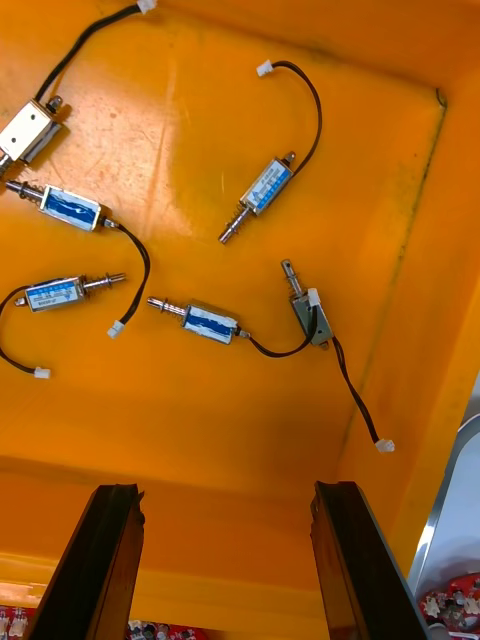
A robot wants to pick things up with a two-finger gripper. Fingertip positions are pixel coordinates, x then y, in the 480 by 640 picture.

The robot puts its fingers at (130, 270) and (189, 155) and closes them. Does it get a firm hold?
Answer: No

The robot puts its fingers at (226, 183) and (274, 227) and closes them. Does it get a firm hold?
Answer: Yes

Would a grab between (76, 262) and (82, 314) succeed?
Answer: Yes

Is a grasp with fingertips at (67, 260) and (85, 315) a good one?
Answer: Yes

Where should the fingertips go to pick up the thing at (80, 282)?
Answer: [[72, 252], [73, 327]]

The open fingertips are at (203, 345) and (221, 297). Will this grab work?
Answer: Yes

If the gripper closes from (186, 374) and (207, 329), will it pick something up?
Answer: No

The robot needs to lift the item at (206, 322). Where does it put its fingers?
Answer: [[206, 352], [227, 293]]

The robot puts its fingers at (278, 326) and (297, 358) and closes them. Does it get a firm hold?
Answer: Yes

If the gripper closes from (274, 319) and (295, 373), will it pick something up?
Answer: Yes

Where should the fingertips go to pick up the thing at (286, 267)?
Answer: [[267, 320], [336, 284]]

